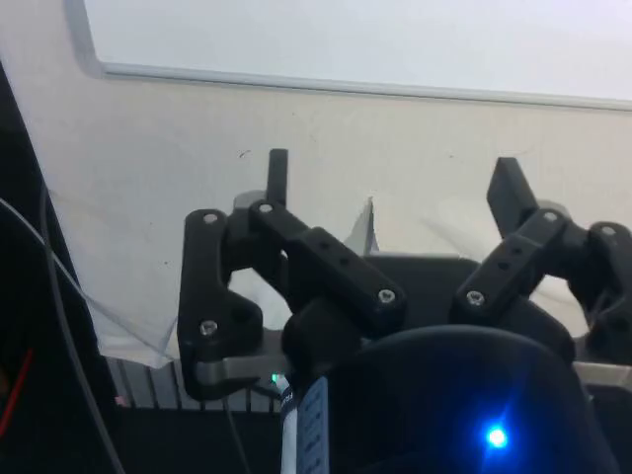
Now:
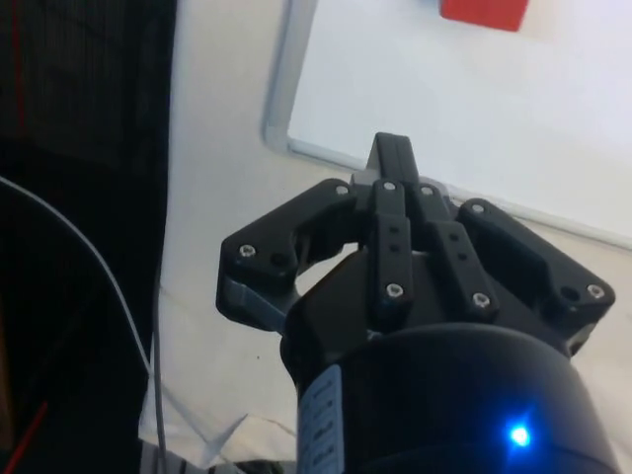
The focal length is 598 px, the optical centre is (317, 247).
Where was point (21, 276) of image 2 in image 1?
out of view
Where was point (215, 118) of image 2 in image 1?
[35, 60]
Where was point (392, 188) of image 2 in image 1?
moved
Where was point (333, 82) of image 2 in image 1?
[115, 5]
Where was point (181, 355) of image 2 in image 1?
[100, 275]
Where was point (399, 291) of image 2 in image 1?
moved
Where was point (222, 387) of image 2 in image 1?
[146, 295]
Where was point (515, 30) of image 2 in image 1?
out of view
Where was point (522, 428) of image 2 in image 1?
on the gripper
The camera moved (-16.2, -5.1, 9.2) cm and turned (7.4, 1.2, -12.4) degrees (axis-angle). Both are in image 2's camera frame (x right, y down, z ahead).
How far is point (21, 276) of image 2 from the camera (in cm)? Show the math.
In image 1: out of view, so can't triangulate
Estimated depth ~ 112.9 cm
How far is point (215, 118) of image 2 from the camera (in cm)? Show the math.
In image 1: (35, 60)
Lens distortion: small
Without the rotation = (35, 60) rotated by (-7.4, -1.2, 12.4) degrees = (68, 85)
Parallax in x = 68 - 215 = -147 px
Pixels from centre = 68 - 317 = -249 px
Depth = (focal length * move right - pixels from centre * move ahead) / parallax = (598 * (-16.2) - (-249) * 9.2) / (-147) = (-9687.6 - (-2290.8)) / (-147) = -7396.8 / (-147) = 50.3 cm
